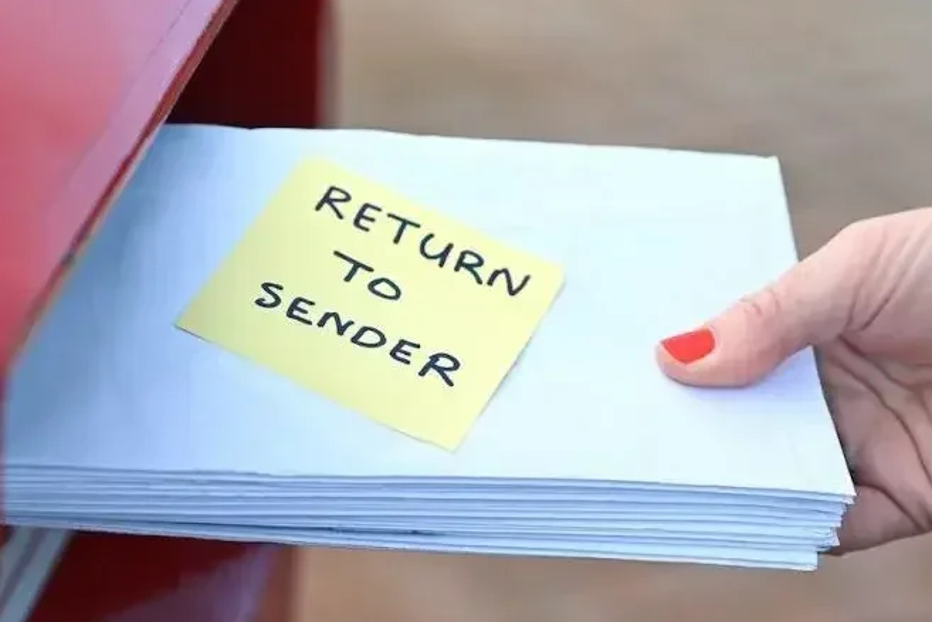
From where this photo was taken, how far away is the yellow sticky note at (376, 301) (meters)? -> 0.520 meters
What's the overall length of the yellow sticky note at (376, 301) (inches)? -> 3.0 inches
